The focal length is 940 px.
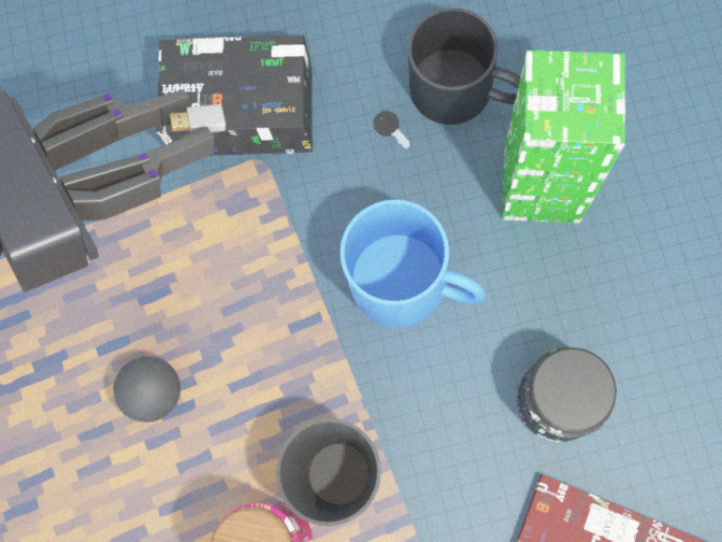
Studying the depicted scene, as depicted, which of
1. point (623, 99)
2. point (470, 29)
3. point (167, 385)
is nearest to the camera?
point (623, 99)

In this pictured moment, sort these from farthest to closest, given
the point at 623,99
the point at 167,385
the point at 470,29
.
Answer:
the point at 470,29, the point at 167,385, the point at 623,99

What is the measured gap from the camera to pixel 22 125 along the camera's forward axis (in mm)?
609

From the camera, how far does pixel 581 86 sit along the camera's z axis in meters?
0.674

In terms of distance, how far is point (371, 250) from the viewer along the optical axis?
0.862 meters

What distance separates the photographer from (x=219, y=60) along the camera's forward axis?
33.42 inches

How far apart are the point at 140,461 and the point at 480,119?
439 millimetres

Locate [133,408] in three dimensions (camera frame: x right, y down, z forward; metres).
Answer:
(-0.190, 0.115, 0.794)

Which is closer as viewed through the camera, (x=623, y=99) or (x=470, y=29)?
(x=623, y=99)

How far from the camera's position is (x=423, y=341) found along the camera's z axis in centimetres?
84.3

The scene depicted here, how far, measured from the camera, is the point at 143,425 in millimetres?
841

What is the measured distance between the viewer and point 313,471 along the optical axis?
0.818m

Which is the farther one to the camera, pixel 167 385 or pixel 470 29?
pixel 470 29

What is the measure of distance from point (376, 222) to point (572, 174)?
0.566ft

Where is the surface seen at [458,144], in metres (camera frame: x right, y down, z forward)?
(0.091, -0.118, 0.884)

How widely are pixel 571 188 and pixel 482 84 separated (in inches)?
5.12

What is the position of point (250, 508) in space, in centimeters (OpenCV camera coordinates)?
(-8.1, 17.5, 70.0)

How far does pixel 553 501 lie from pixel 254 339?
0.973 feet

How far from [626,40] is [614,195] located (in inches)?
6.15

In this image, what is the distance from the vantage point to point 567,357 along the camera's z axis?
0.737 meters

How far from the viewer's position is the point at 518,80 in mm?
823

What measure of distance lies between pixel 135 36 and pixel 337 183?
0.253 m
